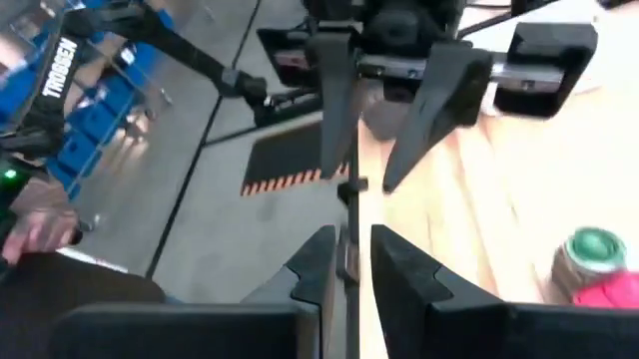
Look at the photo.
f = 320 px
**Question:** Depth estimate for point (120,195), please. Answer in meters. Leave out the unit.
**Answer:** 2.74

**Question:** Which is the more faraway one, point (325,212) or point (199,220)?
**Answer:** point (199,220)

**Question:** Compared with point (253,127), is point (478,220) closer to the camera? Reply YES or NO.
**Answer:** YES.

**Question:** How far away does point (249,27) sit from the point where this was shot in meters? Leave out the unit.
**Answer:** 3.54

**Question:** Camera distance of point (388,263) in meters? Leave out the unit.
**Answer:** 0.08

